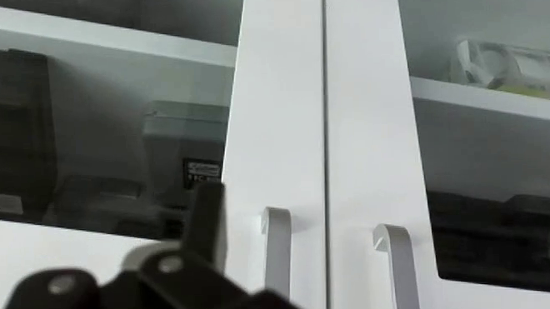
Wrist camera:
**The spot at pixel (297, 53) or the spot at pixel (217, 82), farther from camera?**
spot at pixel (217, 82)

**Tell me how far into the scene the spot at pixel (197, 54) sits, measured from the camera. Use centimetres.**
51.2

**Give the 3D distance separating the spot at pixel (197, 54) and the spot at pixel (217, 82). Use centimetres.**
3.0

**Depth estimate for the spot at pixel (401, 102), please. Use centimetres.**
44.2

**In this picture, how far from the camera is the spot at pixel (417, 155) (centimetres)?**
41.1

